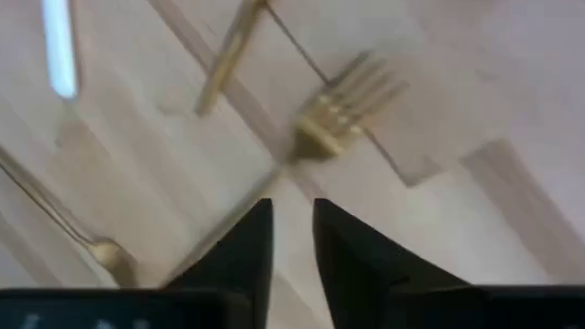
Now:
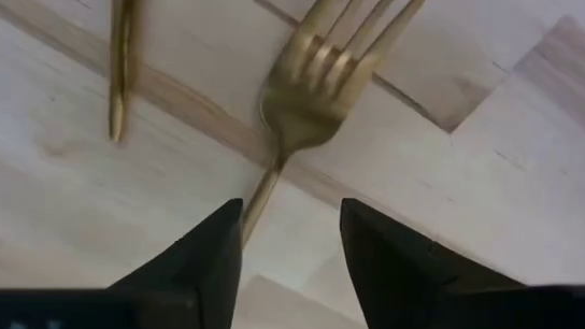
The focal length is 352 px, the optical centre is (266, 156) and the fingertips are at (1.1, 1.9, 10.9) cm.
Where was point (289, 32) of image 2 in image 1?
[321, 85]
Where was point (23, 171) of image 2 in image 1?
[139, 114]
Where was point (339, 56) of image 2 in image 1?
[347, 109]
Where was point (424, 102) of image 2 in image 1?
[397, 162]
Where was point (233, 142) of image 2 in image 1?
[267, 141]
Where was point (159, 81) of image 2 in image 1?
[238, 89]
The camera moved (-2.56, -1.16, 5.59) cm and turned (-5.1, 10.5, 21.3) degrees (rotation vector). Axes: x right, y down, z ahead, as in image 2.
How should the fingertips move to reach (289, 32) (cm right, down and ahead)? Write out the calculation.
Same point in image 1: (321, 85)
Lens distortion: small
Corrected for the turn = (321, 85) rotated by (5.1, -10.5, -21.3) degrees = (222, 49)
Parallax in x = 222 - 289 = -67 px
Pixels from centre = 222 - 266 = -44 px
Depth = (focal length × move right - pixels from centre × move ahead) / parallax = (352 × (-2.56) - (-44) × 5.59) / (-67) = (-901.12 - (-245.96)) / (-67) = -655.16 / (-67) = 9.8 cm
Right of the camera = (x - centre x) × depth / focal length = (289 - 266) × 9.8 / 352 = 0.6 cm
Down from the camera = (y - centre y) × depth / focal length = (32 - 156) × 9.8 / 352 = -3.5 cm
Offset = (right, down, depth) - fingertips = (0.6, -3.5, 9.8) - (1.1, 1.9, 10.9) = (-0.5, -5.4, -1.1) cm
Would closing now pinch that exact spot? no
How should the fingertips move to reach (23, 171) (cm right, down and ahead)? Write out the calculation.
Same point in image 1: (139, 114)
Lens distortion: small
Corrected for the turn = (139, 114) rotated by (5.1, -10.5, -21.3) degrees = (46, 144)
Parallax in y = 144 - 171 = -27 px
Pixels from centre = 144 - 156 = -12 px
Depth = (focal length × move down - pixels from centre × move ahead) / parallax = (352 × (-1.16) - (-12) × 5.59) / (-27) = (-408.32 - (-67.08)) / (-27) = -341.24 / (-27) = 12.6 cm
Right of the camera = (x - centre x) × depth / focal length = (23 - 266) × 12.6 / 352 = -8.7 cm
Down from the camera = (y - centre y) × depth / focal length = (171 - 156) × 12.6 / 352 = 0.5 cm
Offset = (right, down, depth) - fingertips = (-8.7, 0.5, 12.6) - (1.1, 1.9, 10.9) = (-9.8, -1.4, 1.7) cm
Would closing now pinch that exact spot? no
